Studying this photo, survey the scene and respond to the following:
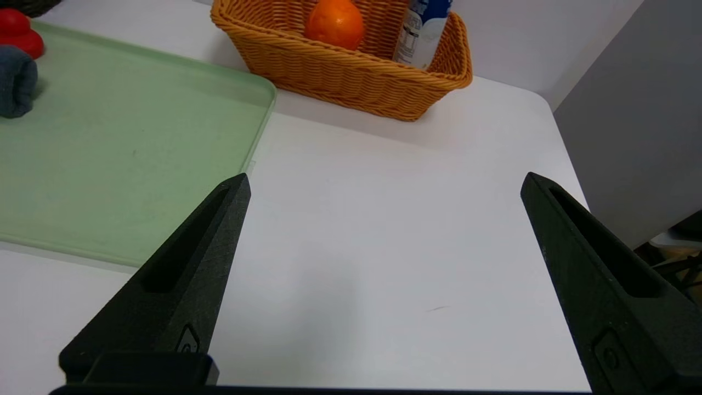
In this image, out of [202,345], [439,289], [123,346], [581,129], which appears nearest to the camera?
[123,346]

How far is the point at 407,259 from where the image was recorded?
1.094 feet

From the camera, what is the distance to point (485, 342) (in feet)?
0.983

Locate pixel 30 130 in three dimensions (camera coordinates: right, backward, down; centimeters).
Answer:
(-30.5, -33.3, -6.6)

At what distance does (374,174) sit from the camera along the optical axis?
0.392 m

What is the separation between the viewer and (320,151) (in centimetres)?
39.8

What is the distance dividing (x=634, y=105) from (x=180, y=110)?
2.456ft

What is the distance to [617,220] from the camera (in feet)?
2.586

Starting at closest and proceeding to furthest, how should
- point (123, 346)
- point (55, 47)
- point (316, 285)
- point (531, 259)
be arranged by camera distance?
point (123, 346), point (316, 285), point (531, 259), point (55, 47)

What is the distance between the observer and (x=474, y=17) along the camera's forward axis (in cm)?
51.0

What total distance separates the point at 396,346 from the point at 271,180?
19.4 cm

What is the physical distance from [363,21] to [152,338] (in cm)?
47.5

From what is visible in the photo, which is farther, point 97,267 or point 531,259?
point 531,259

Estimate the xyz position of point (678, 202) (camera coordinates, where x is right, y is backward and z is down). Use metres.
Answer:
(0.631, -0.685, 0.006)

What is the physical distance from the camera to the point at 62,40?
16.38 inches

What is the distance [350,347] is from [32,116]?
371 millimetres

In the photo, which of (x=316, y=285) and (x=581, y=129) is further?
(x=581, y=129)

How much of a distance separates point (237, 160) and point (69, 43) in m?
0.267

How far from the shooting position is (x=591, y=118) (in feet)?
2.286

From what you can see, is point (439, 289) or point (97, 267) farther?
point (439, 289)

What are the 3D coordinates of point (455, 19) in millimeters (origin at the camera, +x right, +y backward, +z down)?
(138, -478, -244)

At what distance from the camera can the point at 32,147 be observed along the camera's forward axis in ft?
1.057

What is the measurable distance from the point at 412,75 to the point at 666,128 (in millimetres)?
567
